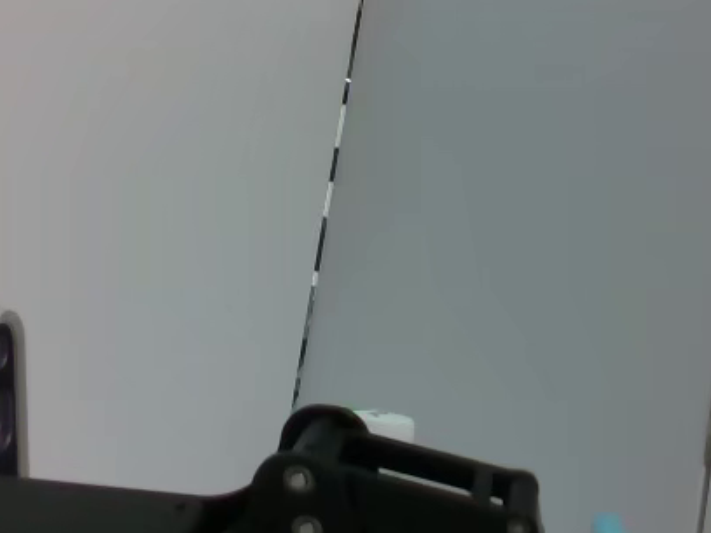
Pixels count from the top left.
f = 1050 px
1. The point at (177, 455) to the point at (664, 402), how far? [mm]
395 mm.
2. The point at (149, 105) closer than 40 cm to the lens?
No.
